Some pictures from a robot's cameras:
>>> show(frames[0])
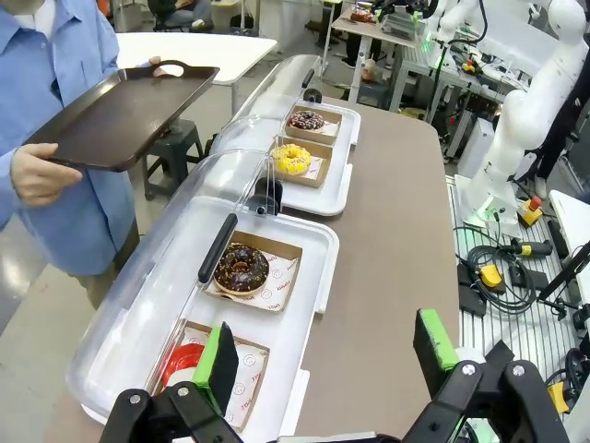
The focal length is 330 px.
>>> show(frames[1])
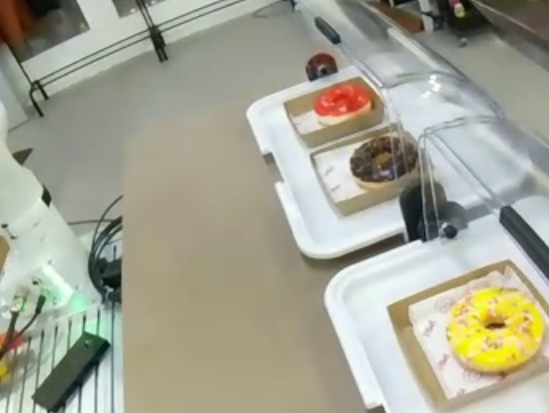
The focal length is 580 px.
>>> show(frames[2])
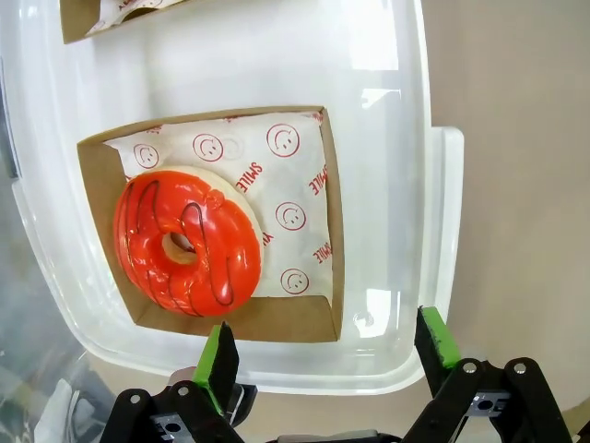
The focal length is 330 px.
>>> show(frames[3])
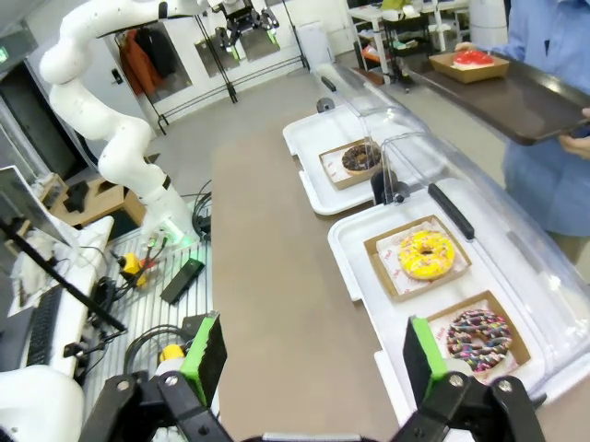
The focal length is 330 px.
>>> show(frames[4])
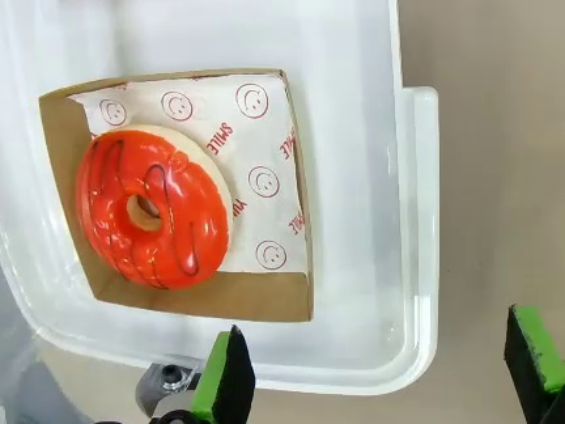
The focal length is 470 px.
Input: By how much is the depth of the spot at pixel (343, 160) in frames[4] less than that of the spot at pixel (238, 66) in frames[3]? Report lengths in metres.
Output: 3.66 m
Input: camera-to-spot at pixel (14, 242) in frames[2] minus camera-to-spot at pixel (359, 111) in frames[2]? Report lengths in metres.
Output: About 0.05 m
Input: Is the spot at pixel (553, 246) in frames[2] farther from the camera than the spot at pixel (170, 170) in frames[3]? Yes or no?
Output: No
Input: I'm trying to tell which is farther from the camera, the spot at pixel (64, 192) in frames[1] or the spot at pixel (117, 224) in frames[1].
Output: The spot at pixel (64, 192) in frames[1]
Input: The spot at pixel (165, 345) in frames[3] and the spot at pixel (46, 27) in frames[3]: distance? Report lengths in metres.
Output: About 4.27 m
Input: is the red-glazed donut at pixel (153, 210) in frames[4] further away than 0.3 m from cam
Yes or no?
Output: No
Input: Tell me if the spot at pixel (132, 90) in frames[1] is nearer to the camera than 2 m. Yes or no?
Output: No
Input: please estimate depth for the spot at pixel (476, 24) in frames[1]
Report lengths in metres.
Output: About 3.13 m
